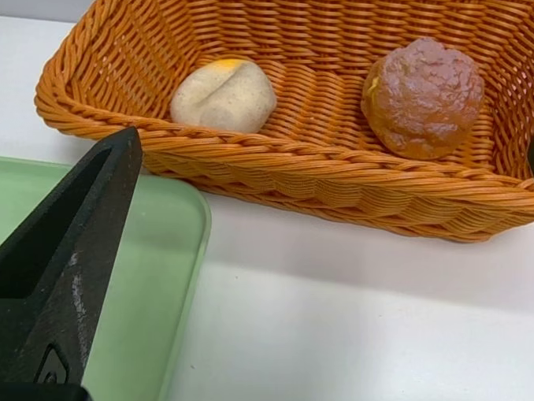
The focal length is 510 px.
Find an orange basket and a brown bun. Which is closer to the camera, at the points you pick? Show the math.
Orange basket: at (307, 10), depth ≈ 37.3 cm
Brown bun: at (423, 87), depth ≈ 30.1 cm
Depths: 30.1 < 37.3
Closer: brown bun
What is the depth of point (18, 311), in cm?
7.3
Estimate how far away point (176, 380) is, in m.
0.26
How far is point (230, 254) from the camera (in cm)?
31.0
